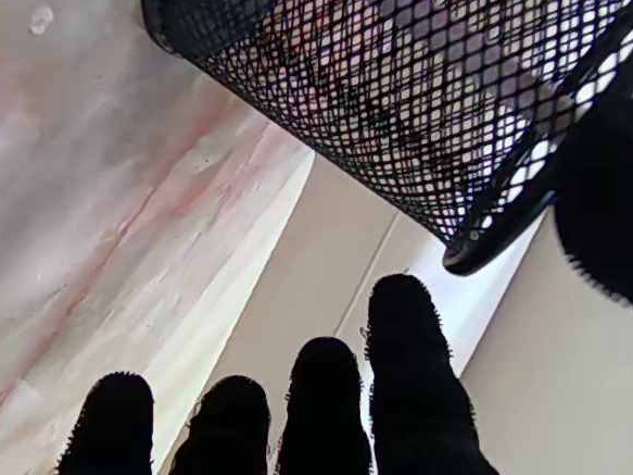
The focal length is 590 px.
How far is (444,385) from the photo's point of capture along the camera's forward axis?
103 millimetres

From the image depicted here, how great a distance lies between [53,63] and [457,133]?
0.09 meters

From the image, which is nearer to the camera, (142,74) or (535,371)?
(142,74)

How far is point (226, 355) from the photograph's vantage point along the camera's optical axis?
1.264 ft

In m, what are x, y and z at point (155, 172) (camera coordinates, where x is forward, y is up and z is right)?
(0.211, 0.023, -0.057)

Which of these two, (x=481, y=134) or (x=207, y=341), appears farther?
(x=207, y=341)

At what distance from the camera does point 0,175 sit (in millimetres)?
137

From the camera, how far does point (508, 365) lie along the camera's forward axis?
1.186 ft

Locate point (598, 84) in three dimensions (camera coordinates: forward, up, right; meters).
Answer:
(0.110, 0.029, 0.053)

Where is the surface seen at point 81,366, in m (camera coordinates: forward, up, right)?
(0.277, -0.060, -0.108)

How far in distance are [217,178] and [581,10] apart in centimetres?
19.1

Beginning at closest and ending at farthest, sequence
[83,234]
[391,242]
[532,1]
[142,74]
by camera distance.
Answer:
[532,1], [142,74], [83,234], [391,242]

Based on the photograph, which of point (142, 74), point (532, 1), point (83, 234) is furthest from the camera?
point (83, 234)

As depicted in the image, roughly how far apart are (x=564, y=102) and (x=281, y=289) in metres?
0.27

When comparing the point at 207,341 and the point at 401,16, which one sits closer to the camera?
the point at 401,16

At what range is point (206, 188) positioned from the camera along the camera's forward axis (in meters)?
0.27

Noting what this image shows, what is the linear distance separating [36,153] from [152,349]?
0.24 meters

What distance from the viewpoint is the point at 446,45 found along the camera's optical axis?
0.397 feet

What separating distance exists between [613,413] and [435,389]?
0.30m

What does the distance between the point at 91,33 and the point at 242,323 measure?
26.5 cm

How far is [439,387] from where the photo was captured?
103 millimetres

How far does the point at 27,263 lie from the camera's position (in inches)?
6.87

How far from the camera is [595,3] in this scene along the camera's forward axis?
0.369ft
